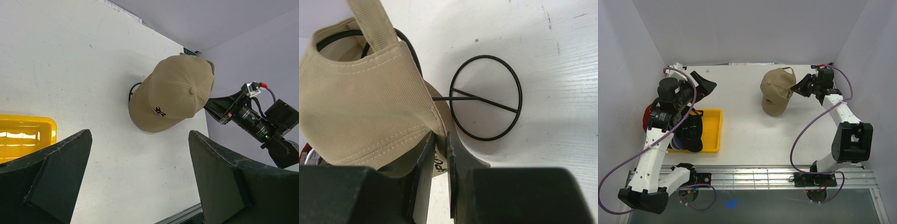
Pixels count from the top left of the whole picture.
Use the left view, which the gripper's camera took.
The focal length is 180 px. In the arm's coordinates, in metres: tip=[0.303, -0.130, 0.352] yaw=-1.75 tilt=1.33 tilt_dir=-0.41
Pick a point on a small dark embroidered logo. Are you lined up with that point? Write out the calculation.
Small dark embroidered logo: pixel (160, 111)
Where the gripper would land if it went straight down: (33, 161)
Offset right in the image ≈ 0.240 m
Offset up in the image ≈ 0.137 m
Image right, in the arm's axes = (cos(yaw), sin(yaw)) = (cos(-1.75), sin(-1.75)) = (-0.178, -0.984)
Image up, in the arm's axes = (-sin(yaw), cos(yaw)) = (0.984, -0.178)
Move = offset right × image right + offset up × image up = 0.240 × (-0.178, -0.984) + 0.137 × (0.984, -0.178) = (0.092, -0.261) m
Target = tip + move = (0.303, -0.130) + (0.092, -0.261) = (0.395, -0.391) m
Length of the move = √(0.092² + (-0.261)²) = 0.277 m
Lined up (within 0.02 m)? 0.277 ≥ 0.02, so no
